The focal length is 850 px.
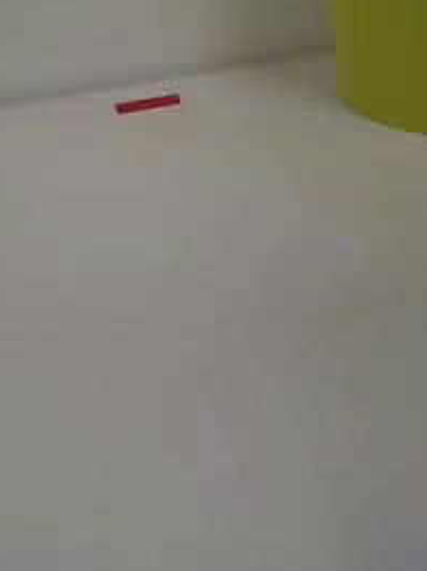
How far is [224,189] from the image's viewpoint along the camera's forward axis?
0.48m

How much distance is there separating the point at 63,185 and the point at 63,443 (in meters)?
0.22

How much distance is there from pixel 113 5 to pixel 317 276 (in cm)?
30.2

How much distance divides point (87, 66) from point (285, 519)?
42.8cm

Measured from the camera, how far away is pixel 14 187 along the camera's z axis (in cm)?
51.2

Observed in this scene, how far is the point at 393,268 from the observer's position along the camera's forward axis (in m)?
0.41

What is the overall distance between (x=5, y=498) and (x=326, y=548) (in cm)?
11.4

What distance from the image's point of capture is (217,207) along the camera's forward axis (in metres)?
0.47

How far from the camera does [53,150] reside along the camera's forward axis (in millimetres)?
549

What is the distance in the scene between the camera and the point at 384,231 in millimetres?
433

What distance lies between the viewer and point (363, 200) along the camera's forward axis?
462 millimetres

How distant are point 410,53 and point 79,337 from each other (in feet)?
0.85

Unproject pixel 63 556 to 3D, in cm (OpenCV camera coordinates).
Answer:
(-4.9, 8.9, 28.1)

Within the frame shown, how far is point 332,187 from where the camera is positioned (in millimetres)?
476

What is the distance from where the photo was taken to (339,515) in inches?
11.25

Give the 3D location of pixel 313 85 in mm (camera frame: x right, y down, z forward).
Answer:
(70, -141, 598)

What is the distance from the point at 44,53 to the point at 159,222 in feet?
0.73

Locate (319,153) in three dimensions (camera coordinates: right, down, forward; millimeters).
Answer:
(63, -80, 513)
